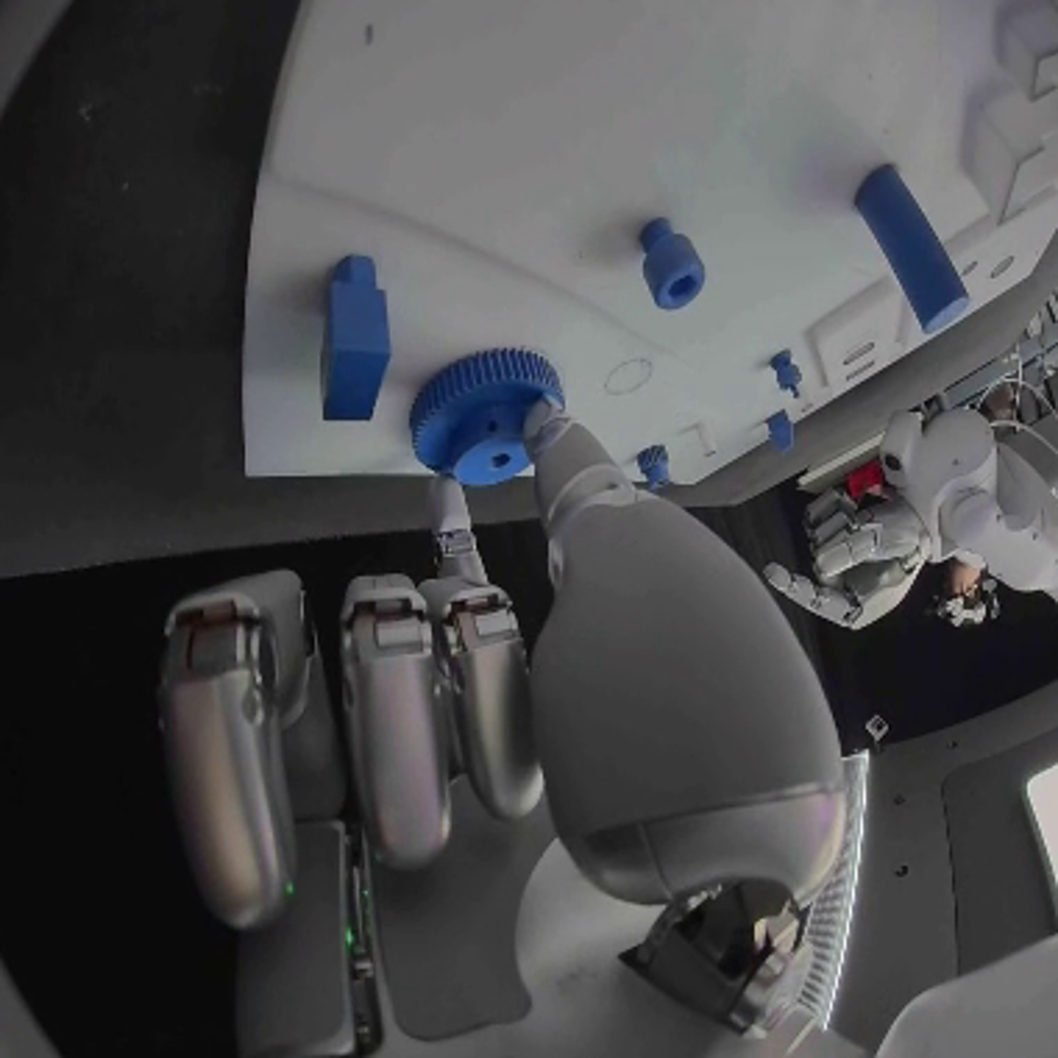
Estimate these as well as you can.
Query: Measure the small blue block for me, longest side.
Result: around 3.1 cm
Query: Which one's nearer, the small blue block or the gear?
Result: the small blue block
